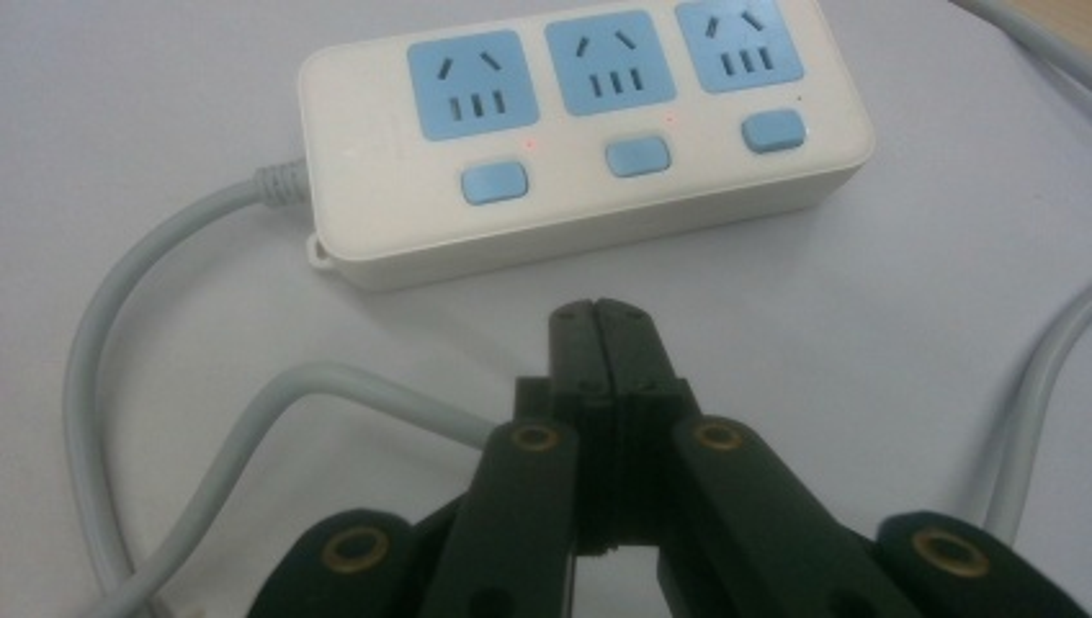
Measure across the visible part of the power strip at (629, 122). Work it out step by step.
True size ~ 16.4 cm
Edge pixels: (308, 176), (854, 85)
Size in the image = sqrt((854 - 308)**2 + (176 - 85)**2) = 554 px
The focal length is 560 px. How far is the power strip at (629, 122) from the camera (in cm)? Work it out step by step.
Depth = focal length * true size / size in the image = 560 * 16.4 / 554 = 16.6 cm
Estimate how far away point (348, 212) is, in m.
0.151
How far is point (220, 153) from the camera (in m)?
0.185
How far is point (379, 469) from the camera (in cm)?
16.3
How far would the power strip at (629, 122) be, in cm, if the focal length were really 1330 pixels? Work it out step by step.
Depth = focal length * true size / size in the image = 1330 * 16.4 / 554 = 39.4 cm
